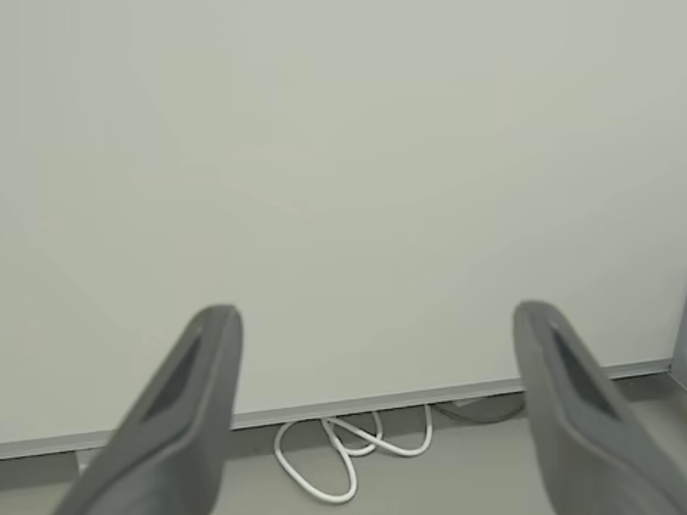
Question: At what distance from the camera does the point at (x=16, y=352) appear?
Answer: Approx. 0.730 m.

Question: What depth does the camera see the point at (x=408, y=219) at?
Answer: Approx. 0.733 m.

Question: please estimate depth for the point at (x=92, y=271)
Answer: Approx. 0.704 m.

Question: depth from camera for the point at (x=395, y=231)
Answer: Approx. 0.736 m.

